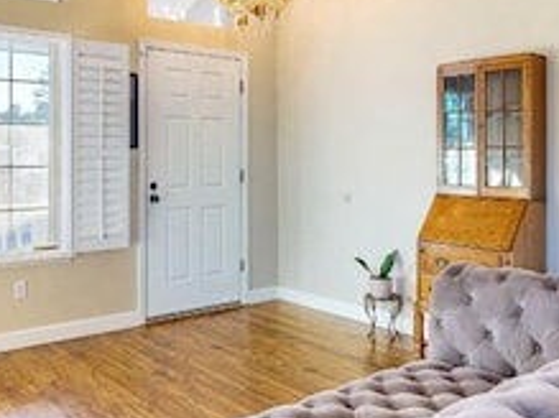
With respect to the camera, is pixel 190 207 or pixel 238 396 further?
pixel 190 207

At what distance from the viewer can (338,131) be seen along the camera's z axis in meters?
5.18

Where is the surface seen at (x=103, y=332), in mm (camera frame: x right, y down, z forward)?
(-1271, 858, 4566)

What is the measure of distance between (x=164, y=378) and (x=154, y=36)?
2.48 meters

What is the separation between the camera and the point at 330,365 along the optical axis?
404 centimetres

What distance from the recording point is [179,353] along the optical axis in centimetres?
418

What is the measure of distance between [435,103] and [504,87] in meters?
0.55

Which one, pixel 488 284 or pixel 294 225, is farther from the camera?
pixel 294 225

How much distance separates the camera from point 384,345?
14.7 feet

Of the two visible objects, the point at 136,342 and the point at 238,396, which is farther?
the point at 136,342

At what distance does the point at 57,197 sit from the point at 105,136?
0.54m

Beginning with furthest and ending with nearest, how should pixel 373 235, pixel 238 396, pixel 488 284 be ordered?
pixel 373 235 → pixel 238 396 → pixel 488 284

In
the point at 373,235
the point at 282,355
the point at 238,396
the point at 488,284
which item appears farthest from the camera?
the point at 373,235

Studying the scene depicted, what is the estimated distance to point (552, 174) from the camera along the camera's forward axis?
3.99 metres

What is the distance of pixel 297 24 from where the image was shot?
17.8 feet

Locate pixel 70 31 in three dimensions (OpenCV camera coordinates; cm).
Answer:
(-145, -122, 424)

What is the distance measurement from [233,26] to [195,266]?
1.97m

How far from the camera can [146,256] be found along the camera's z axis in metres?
4.82

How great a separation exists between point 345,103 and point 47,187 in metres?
2.34

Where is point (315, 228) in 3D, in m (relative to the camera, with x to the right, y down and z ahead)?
(0.25, 0.13, 5.43)

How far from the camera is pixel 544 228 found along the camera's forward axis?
4.01 m

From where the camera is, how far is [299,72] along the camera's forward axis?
546 cm

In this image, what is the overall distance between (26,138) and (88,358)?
1509 mm
